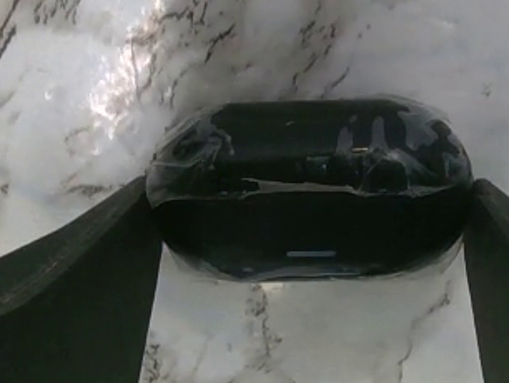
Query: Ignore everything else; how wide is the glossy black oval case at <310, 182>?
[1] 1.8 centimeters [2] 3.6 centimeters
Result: 2
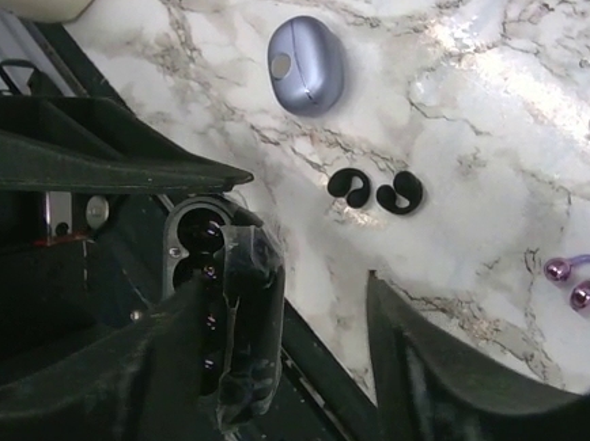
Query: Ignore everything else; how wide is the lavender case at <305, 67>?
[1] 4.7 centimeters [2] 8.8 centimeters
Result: 1
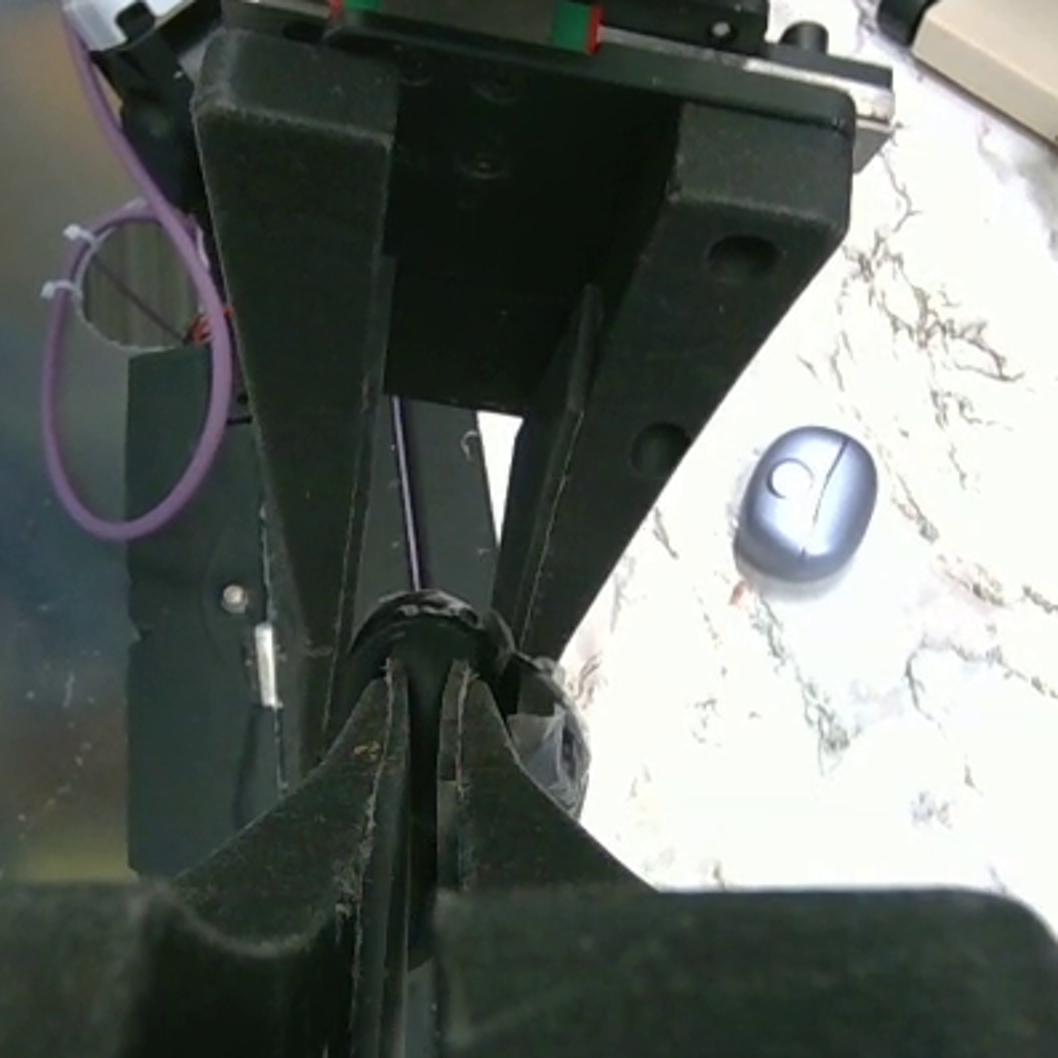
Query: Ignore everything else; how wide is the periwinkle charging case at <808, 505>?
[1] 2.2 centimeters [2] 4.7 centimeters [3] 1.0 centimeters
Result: 2
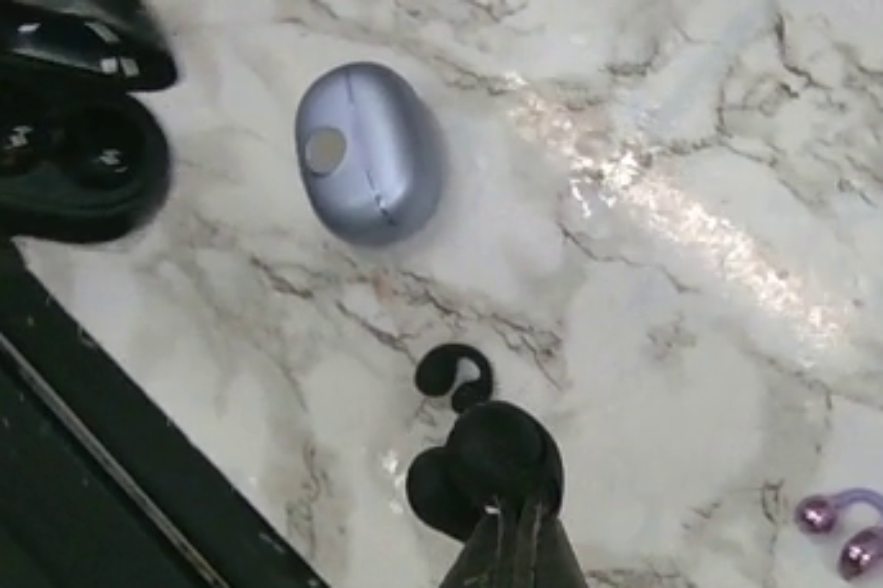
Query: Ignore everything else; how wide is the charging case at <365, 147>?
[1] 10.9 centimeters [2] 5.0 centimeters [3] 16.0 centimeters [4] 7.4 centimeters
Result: 2
